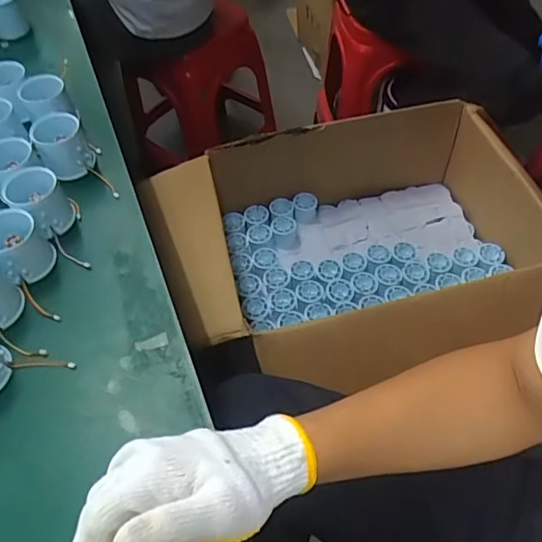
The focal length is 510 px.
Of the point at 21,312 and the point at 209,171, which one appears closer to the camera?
the point at 21,312

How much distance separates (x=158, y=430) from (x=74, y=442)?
0.070m

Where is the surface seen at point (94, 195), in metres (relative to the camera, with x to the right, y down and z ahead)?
(-0.196, -0.084, 0.576)

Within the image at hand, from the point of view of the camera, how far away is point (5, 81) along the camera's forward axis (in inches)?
24.67

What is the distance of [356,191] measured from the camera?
1.360 meters

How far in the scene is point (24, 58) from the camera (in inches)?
31.04

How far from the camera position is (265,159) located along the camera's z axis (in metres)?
1.133

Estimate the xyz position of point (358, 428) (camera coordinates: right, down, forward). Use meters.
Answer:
(0.065, 0.117, 0.379)

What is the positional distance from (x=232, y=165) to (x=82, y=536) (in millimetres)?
920

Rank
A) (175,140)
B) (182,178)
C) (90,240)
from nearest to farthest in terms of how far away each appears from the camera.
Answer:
(90,240)
(182,178)
(175,140)

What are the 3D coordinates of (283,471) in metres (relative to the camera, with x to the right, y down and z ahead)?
(0.008, 0.135, 0.343)

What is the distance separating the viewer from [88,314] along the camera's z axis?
482mm

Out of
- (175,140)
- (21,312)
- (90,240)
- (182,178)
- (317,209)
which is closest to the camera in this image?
(21,312)

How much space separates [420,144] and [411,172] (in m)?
0.106

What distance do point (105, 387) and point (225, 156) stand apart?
74.4 cm

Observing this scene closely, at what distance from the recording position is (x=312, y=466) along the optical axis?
352mm

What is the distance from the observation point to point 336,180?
4.239 feet

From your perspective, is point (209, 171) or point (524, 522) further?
point (209, 171)

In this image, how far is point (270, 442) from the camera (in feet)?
1.157

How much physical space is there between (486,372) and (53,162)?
1.605ft

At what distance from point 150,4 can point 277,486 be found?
3.568 ft

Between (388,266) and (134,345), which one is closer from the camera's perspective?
(134,345)

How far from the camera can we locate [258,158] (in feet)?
3.683
